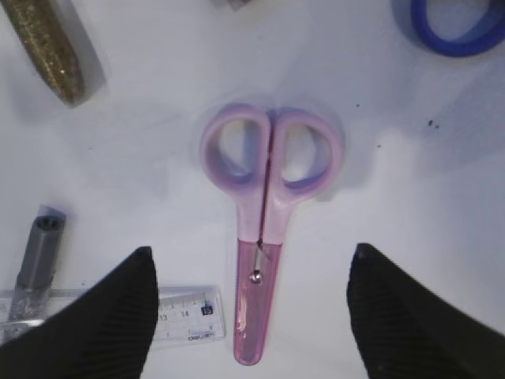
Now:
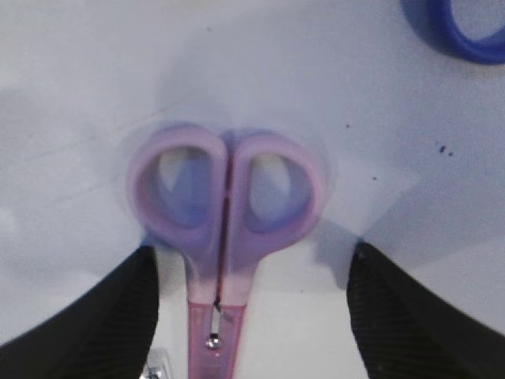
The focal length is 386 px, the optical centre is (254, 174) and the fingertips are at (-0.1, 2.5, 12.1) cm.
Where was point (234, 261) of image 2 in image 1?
[273, 206]
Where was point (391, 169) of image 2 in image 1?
[391, 138]
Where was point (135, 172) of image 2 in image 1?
[205, 140]
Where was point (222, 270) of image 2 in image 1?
[264, 215]
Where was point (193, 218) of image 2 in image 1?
[244, 175]
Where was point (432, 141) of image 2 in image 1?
[421, 117]
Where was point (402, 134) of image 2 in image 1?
[399, 111]
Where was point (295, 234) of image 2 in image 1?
[319, 187]
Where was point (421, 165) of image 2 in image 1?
[415, 135]
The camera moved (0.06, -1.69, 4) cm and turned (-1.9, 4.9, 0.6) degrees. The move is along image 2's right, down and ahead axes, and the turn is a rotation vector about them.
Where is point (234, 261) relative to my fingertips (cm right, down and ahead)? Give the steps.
In image 1: (273, 206)
Lens distortion: small
Without the rotation = (273, 206) rotated by (1.9, -4.9, -0.6) degrees = (240, 193)
Parallax in y = 193 − 261 = -68 px
Pixels from centre = 193 − 174 = 19 px
Depth = (focal length × move down − pixels from centre × move ahead) / parallax = (386 × (-1.69) − 19 × 4) / (-68) = (-652.34 − 76) / (-68) = -728.34 / (-68) = 10.7 cm
Right of the camera = (x − centre x) × depth / focal length = (234 − 254) × 10.7 / 386 = -0.6 cm
Down from the camera = (y − centre y) × depth / focal length = (261 − 174) × 10.7 / 386 = 2.4 cm
From the fingertips = (right, down, depth) − fingertips = (-0.6, 2.4, 10.7) − (-0.1, 2.5, 12.1) = (-0.5, -0.1, -1.4) cm
Is that point where the fingertips would close? yes
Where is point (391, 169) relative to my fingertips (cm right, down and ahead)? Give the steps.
In image 1: (391, 138)
Lens distortion: small
Without the rotation = (391, 138) rotated by (1.9, -4.9, -0.6) degrees = (355, 125)
Parallax in y = 125 − 169 = -44 px
Pixels from centre = 125 − 174 = -49 px
Depth = (focal length × move down − pixels from centre × move ahead) / parallax = (386 × (-1.69) − (-49) × 4) / (-44) = (-652.34 − (-196)) / (-44) = -456.34 / (-44) = 10.4 cm
Right of the camera = (x − centre x) × depth / focal length = (391 − 254) × 10.4 / 386 = 3.7 cm
Down from the camera = (y − centre y) × depth / focal length = (169 − 174) × 10.4 / 386 = -0.1 cm
From the fingertips = (right, down, depth) − fingertips = (3.7, -0.1, 10.4) − (-0.1, 2.5, 12.1) = (3.8, -2.6, -1.7) cm
Is that point where the fingertips would close? no
